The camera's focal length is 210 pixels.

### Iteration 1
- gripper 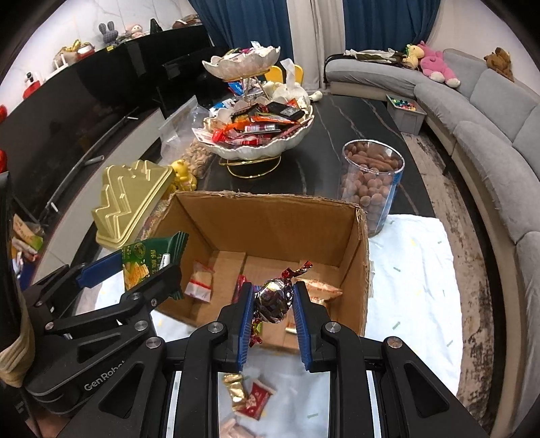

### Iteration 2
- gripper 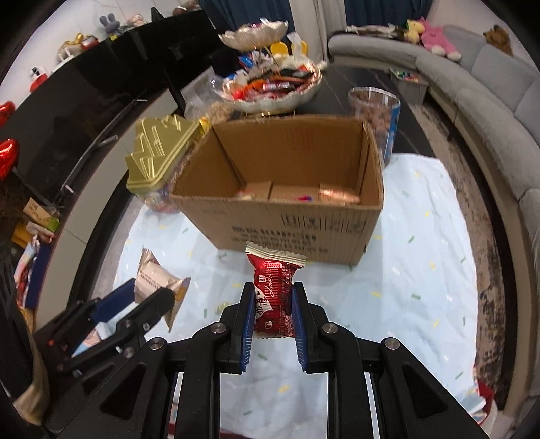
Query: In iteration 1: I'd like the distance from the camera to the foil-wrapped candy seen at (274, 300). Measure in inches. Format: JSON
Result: {"answer_in": 4.2}
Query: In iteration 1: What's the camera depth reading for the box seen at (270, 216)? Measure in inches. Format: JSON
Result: {"answer_in": 9.7}
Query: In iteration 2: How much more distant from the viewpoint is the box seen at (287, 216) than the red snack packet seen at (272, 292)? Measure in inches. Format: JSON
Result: {"answer_in": 3.6}
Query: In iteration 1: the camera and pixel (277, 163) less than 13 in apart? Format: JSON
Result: {"answer": false}
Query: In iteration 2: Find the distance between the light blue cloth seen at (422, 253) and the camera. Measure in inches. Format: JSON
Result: {"answer_in": 10.6}
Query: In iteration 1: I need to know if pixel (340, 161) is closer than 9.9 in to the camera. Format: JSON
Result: {"answer": false}
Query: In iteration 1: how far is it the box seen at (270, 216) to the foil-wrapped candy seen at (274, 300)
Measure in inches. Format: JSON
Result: {"answer_in": 5.9}
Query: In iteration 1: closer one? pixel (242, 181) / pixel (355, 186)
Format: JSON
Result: {"answer": "pixel (355, 186)"}
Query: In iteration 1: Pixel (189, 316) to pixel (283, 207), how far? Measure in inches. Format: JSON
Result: {"answer_in": 8.9}
